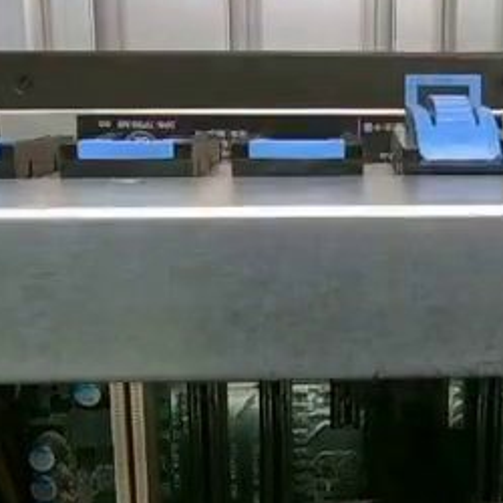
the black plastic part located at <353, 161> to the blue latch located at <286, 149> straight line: 0.8 cm.
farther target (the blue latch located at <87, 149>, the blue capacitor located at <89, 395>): The blue capacitor.
